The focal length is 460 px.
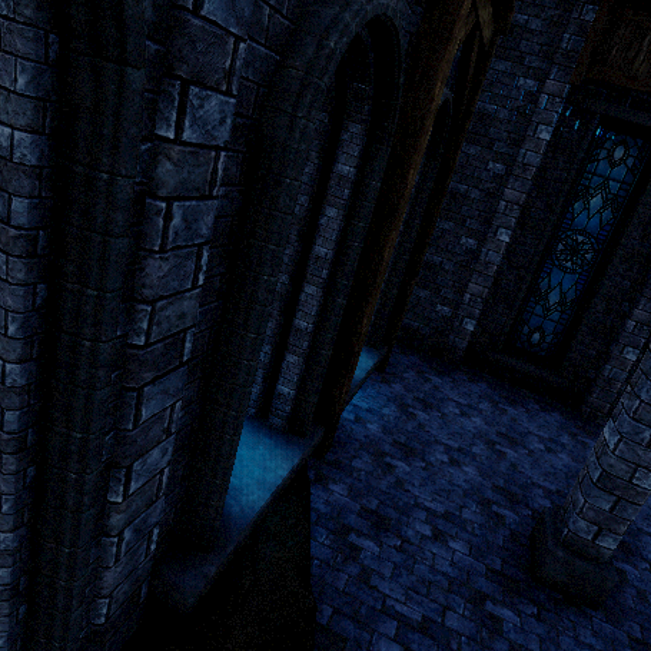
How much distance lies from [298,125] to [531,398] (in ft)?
27.5

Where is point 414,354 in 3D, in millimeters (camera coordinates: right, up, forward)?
(1931, -599, 9699)

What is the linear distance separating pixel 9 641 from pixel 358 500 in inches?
146

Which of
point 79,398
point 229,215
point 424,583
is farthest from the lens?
point 424,583

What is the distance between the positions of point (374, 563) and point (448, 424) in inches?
127

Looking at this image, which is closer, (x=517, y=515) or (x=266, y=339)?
(x=266, y=339)

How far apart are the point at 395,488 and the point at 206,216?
15.0 feet

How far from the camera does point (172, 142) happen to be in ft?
6.32

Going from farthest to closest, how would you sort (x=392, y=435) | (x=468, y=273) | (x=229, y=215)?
(x=468, y=273)
(x=392, y=435)
(x=229, y=215)

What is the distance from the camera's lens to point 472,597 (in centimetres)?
462

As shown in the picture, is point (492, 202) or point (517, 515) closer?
point (517, 515)

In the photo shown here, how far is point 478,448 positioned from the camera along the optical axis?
7.04m

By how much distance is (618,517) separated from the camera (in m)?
4.45

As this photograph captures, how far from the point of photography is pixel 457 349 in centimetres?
950

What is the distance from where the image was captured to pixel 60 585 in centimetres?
219

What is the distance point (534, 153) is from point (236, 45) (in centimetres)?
747

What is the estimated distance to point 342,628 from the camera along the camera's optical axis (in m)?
4.07

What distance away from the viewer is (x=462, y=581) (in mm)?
4762

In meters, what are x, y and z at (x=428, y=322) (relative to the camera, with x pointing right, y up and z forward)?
(2.24, 0.07, 9.64)

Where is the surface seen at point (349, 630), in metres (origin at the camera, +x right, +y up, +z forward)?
(0.23, -2.61, 4.07)

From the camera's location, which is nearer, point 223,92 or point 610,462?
point 223,92

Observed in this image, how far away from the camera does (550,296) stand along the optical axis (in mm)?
8952

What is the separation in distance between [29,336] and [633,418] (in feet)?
15.6
